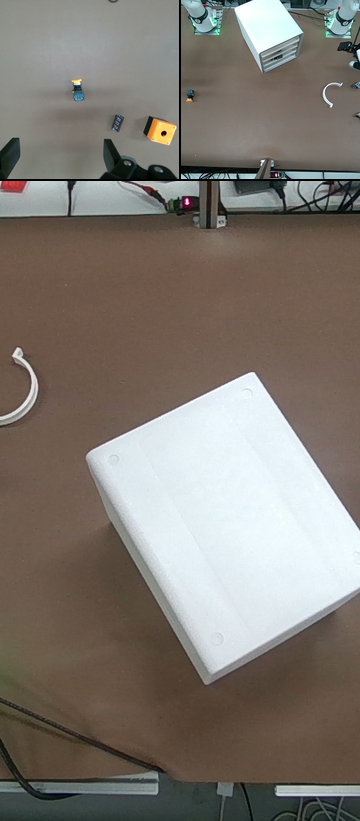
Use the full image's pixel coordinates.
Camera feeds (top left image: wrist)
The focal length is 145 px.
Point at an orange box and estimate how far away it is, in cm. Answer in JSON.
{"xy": [160, 130], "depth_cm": 52.2}
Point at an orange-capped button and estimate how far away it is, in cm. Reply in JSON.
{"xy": [78, 90], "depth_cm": 53.5}
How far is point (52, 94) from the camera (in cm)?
56.3
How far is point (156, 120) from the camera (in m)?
0.54
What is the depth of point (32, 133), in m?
0.59
